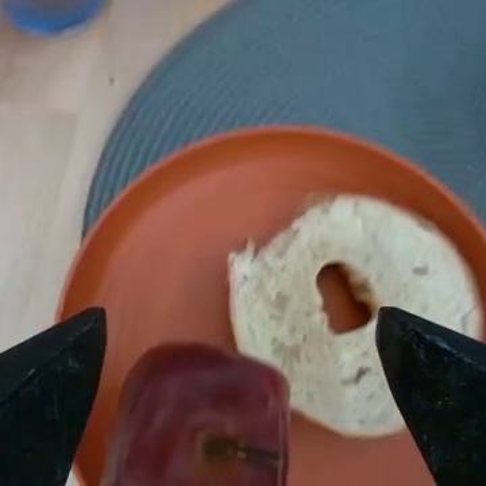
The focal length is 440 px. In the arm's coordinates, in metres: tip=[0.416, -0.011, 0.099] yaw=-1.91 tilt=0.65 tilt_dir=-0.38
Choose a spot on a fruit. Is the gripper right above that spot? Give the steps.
Fruit: at (197, 412)
Where the gripper would land: (215, 351)
Offset right in the picture: about -0.009 m
Offset up in the picture: about -0.022 m
Picture right, in the arm's axes = (cos(yaw), sin(yaw)) = (cos(-1.91), sin(-1.91)) = (-0.333, -0.943)
Picture up, in the arm's axes = (-sin(yaw), cos(yaw)) = (0.943, -0.333)
Move = offset right * picture right + offset up * picture up = -0.009 * (-0.333, -0.943) + (-0.022) * (0.943, -0.333) = (-0.018, 0.016) m
New position = tip + move = (0.416, -0.011) + (-0.018, 0.016) = (0.398, 0.005) m
Length of the move = sqrt((-0.018)^2 + 0.016^2) = 0.024 m
Lined up (within 0.02 m)? 0.024 >= 0.02, so no
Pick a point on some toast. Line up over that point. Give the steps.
Toast: at (357, 304)
Where the gripper would land: (215, 351)
Offset right in the picture: about 0.064 m
Offset up in the picture: about 0.019 m
Picture right, in the arm's axes = (cos(yaw), sin(yaw)) = (cos(-1.91), sin(-1.91)) = (-0.333, -0.943)
Picture up, in the arm's axes = (-sin(yaw), cos(yaw)) = (0.943, -0.333)
Move = offset right * picture right + offset up * picture up = 0.064 * (-0.333, -0.943) + 0.019 * (0.943, -0.333) = (-0.003, -0.067) m
New position = tip + move = (0.416, -0.011) + (-0.003, -0.067) = (0.413, -0.078) m
Length of the move = sqrt((-0.003)^2 + (-0.067)^2) = 0.067 m
Already lined up (within 0.02 m)? 0.067 >= 0.02, so no
